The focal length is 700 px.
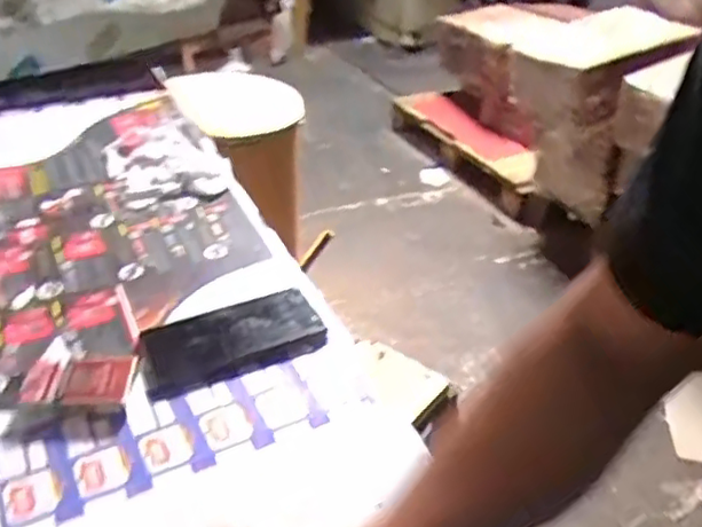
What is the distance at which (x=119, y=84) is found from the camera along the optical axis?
1.150 metres

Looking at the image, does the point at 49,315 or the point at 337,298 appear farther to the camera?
the point at 337,298

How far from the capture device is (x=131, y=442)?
53.6 centimetres

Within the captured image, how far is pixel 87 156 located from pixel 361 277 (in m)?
1.056

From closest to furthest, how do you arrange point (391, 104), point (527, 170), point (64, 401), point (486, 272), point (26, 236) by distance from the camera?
point (64, 401) → point (26, 236) → point (486, 272) → point (527, 170) → point (391, 104)

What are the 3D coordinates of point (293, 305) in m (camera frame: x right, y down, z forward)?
(-0.055, 0.040, 0.668)

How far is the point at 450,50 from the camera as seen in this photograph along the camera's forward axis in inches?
98.14

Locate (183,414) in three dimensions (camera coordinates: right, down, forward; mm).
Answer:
(-138, 125, 575)

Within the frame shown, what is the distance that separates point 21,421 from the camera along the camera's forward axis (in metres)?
0.543

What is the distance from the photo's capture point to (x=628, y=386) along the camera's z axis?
0.419 m

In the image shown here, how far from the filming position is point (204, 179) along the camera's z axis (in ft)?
2.809

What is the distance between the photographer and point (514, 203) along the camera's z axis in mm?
2219

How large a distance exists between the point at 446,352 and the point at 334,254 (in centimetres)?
39.7

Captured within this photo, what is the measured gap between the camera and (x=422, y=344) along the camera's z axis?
1.802 meters

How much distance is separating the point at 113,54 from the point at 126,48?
2.5 cm

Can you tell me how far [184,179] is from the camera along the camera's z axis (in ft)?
2.785

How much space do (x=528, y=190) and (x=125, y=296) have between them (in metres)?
1.742

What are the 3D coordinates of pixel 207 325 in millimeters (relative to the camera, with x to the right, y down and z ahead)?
(-132, 58, 641)

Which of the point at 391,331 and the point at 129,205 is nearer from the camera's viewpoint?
the point at 129,205

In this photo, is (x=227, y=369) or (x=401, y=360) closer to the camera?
(x=227, y=369)

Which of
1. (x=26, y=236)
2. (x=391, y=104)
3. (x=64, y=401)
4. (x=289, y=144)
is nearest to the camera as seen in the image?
(x=64, y=401)

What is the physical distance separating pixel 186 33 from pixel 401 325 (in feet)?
3.166

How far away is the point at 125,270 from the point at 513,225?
1.624 m
